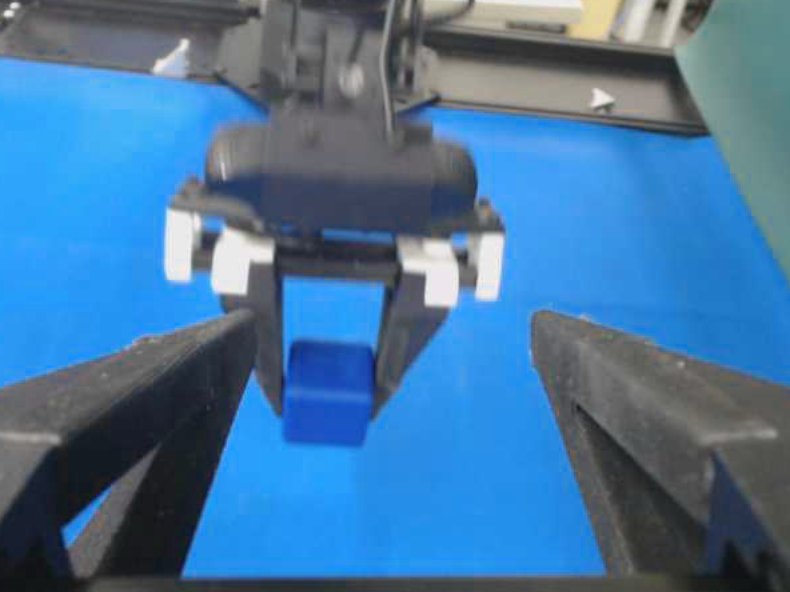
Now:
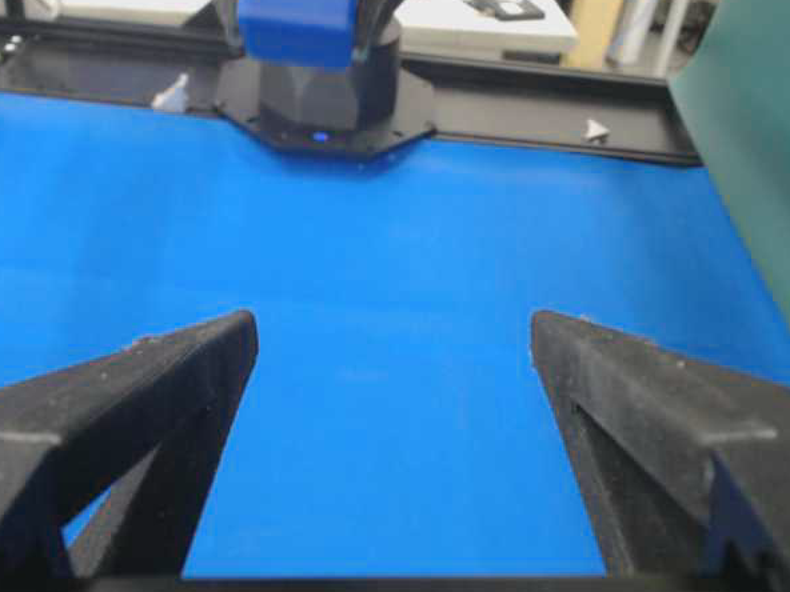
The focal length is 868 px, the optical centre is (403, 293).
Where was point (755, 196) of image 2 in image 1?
[763, 165]
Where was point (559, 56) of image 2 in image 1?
[564, 28]
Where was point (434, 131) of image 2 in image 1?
[438, 98]
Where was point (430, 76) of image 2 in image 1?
[433, 44]
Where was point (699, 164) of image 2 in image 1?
[706, 134]
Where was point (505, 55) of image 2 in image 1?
[509, 25]
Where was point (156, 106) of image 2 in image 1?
[157, 71]
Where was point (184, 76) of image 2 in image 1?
[185, 43]
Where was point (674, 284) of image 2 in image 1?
[680, 253]
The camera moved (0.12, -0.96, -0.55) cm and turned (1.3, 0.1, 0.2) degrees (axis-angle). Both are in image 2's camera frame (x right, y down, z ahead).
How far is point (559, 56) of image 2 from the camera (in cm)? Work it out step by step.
Match in image 1: (564, 28)
Lens distortion: small
With the camera's turn undone = (564, 28) rotated by (-1.3, -0.1, -0.2) degrees = (560, 49)
Shift in y = 49 - 56 = -7 px, too small to triangulate
Depth ≈ 115.9 cm
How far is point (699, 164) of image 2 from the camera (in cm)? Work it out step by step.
Match in image 1: (706, 134)
Lens distortion: small
With the camera's turn undone = (706, 134) rotated by (-1.3, -0.1, -0.2) degrees = (703, 153)
Shift in y = 153 - 164 = -11 px
Pixels from centre = 153 - 293 = -140 px
Depth = (focal length * move down - pixels from centre * move ahead) / shift = (868 * (-0.96) - (-140) * (-0.55)) / (-11) = (-833.28 - 77) / (-11) = -910.28 / (-11) = 82.8 cm
